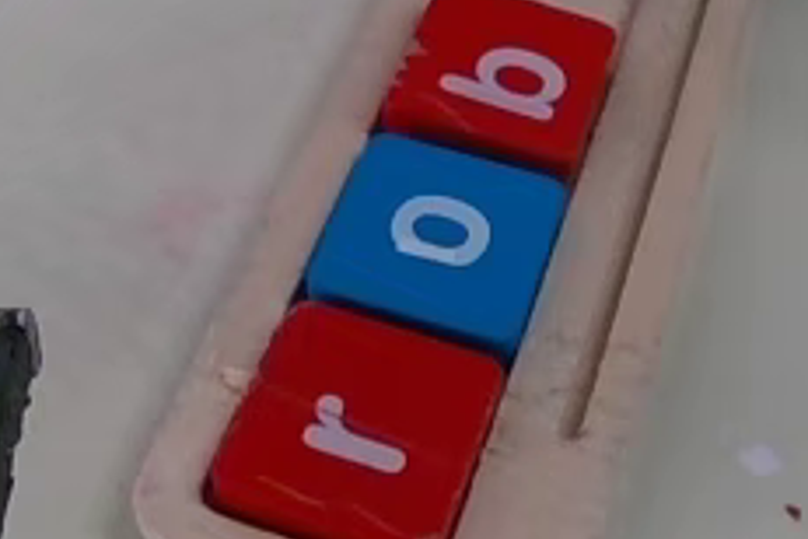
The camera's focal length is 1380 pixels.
Q1. The blue block near [438, 236]: how wide?
A1. 3.1 cm.

Q2. How far into the scene is the blue block near [438, 236], counting from the camera?
A2. 19.8 cm.

